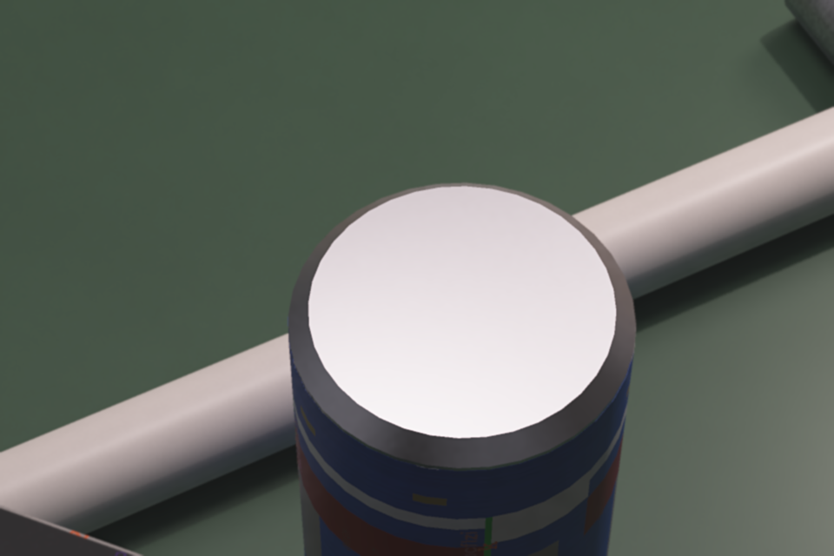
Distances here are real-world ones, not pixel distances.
line length the spot at x=624, y=174 to the spot at x=696, y=246 - 4 centimetres.
line length the spot at x=392, y=426 to the spot at x=276, y=206 - 19 centimetres.
line length the spot at x=554, y=499 to the spot at x=505, y=196 - 6 centimetres.
closer to viewer the spot at x=624, y=174 vs the spot at x=392, y=426 - The spot at x=392, y=426.
the spot at x=505, y=196 range from camera - 47 centimetres.
the spot at x=696, y=246 distance from lens - 60 centimetres.
the spot at x=369, y=208 camera depth - 47 centimetres.
